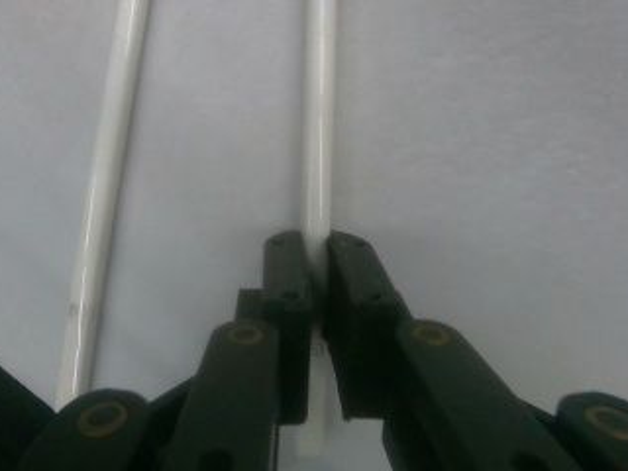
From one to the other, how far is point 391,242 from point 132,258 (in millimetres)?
69

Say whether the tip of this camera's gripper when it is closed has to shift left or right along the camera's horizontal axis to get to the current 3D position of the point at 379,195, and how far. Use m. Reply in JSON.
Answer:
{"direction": "right", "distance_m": 0.018}

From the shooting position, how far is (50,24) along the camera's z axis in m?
0.10

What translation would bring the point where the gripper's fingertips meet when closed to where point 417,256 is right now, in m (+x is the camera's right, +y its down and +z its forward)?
(0.027, -0.001, 0.000)

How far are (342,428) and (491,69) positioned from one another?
9.4 centimetres

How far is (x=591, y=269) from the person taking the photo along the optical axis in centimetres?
11.4

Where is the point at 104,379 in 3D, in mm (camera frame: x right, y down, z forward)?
(-61, 42, 119)

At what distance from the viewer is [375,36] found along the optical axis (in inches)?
4.00

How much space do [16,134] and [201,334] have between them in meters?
0.07

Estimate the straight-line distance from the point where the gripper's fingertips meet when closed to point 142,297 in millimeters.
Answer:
47

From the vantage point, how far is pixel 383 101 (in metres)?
0.10

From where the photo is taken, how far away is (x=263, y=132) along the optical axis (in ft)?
0.35

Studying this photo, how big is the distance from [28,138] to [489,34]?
0.12 meters

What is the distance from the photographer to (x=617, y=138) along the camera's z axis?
0.11 m

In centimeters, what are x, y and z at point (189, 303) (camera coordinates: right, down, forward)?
(-3.4, 1.9, 11.4)

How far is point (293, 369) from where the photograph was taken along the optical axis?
0.07 m

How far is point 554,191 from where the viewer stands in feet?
0.36

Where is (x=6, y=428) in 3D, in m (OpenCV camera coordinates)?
(-0.094, 0.059, 0.121)

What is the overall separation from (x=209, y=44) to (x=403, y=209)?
0.06 meters

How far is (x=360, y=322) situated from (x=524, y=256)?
2.53 inches

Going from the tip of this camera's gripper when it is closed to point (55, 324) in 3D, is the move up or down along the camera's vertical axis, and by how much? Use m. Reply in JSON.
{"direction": "down", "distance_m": 0.019}

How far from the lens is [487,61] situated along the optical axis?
0.10 m
